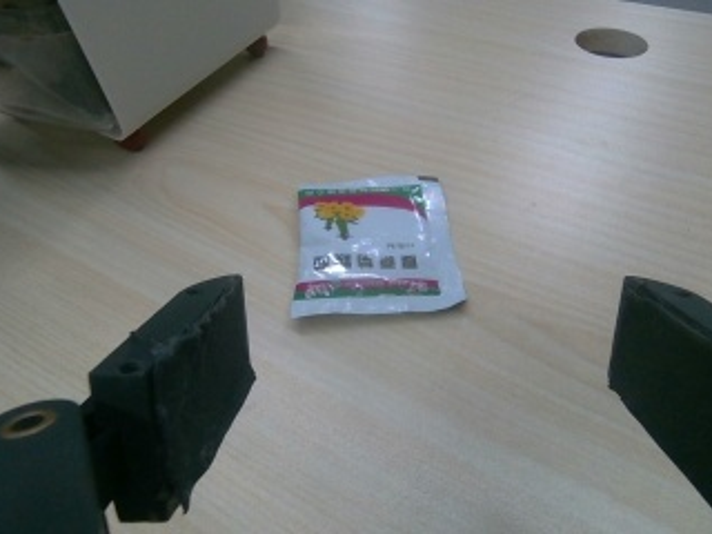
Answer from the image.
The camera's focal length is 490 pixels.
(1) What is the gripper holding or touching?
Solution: The gripper is open and isn't holding anything.
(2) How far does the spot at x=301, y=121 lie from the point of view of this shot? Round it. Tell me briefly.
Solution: Approximately 29 centimetres.
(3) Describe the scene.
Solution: A small, mostly white packet with printed flowers and pink and green bands lies on a light wood-grain surface. Dark gripper jaws are visible on the left and right, and part of a pale box-like object with reddish-brown feet stands at the upper left. There is a round hole in the surface at the upper right.
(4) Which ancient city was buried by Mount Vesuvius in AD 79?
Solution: Pompeii was buried by the eruption of Mount Vesuvius in AD 79, along with nearby towns such as Herculaneum.
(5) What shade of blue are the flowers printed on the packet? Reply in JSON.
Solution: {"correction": "The printed flowers are not blue.", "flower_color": "yellow"}
